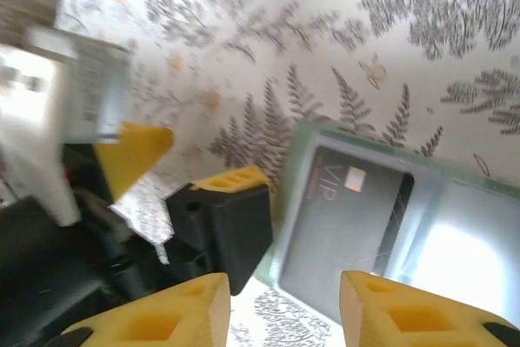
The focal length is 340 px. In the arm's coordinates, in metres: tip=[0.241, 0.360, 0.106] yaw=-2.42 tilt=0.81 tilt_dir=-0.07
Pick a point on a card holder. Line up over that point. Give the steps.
Card holder: pixel (487, 245)
Going straight down, the gripper lands at: (395, 243)
Offset right in the image ≈ 0.040 m
Offset up in the image ≈ 0.001 m
Image right, in the arm's axes = (cos(yaw), sin(yaw)) = (cos(-2.42), sin(-2.42)) = (-0.751, -0.661)
Image up, in the arm's axes = (-sin(yaw), cos(yaw)) = (0.661, -0.751)
Move = offset right × image right + offset up × image up = 0.040 × (-0.751, -0.661) + 0.001 × (0.661, -0.751) = (-0.029, -0.027) m
Goal = tip + move = (0.241, 0.360) + (-0.029, -0.027) = (0.212, 0.333) m
Distance to move = √((-0.029)² + (-0.027)²) = 0.040 m
Lined up already (within 0.02 m)? 0.040 ≥ 0.02, so no
